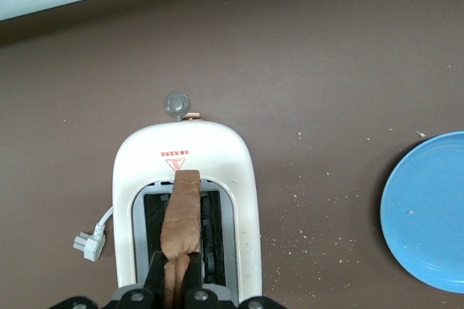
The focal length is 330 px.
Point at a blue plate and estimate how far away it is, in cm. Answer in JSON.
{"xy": [422, 211], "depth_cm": 41.3}
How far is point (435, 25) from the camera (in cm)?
41.4
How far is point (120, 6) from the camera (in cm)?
44.5
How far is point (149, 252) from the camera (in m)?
0.292
